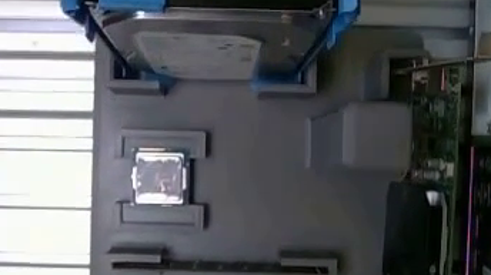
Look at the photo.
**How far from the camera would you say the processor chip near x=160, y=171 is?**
About 35.8 centimeters.

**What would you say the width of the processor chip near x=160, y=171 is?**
About 3.4 centimeters.

